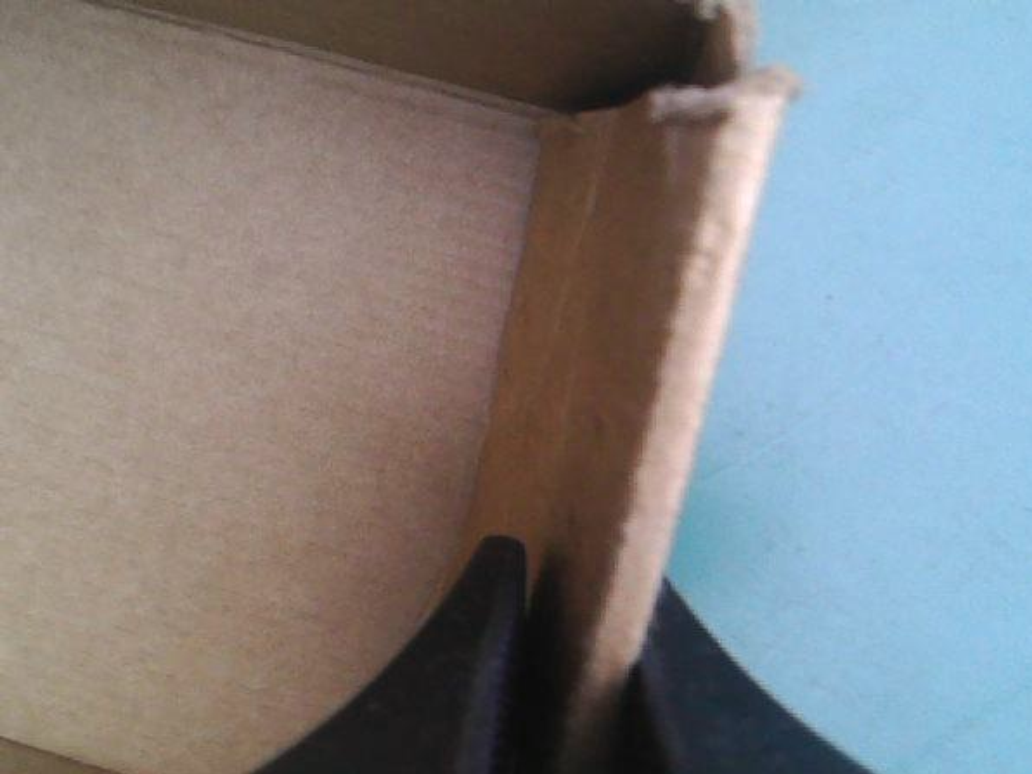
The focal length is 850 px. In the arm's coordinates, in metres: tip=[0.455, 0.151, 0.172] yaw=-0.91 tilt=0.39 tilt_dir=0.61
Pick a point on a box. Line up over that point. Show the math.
Box: pixel (367, 277)
Going straight down, the gripper lands at: (561, 600)
Offset right in the picture ≈ -0.037 m
Offset up in the picture ≈ 0.052 m
Picture right, in the arm's axes = (cos(yaw), sin(yaw)) = (cos(-0.91), sin(-0.91)) = (0.614, -0.790)
Picture up, in the arm's axes = (-sin(yaw), cos(yaw)) = (0.790, 0.614)
Move = offset right · picture right + offset up · picture up = -0.037 · (0.614, -0.790) + 0.052 · (0.790, 0.614) = (0.018, 0.061) m
Goal = tip + move = (0.455, 0.151) + (0.018, 0.061) = (0.473, 0.212) m
Distance to move = √(0.018² + 0.061²) = 0.064 m
Lined up before the move (within 0.02 m)? 0.064 ≥ 0.02, so no
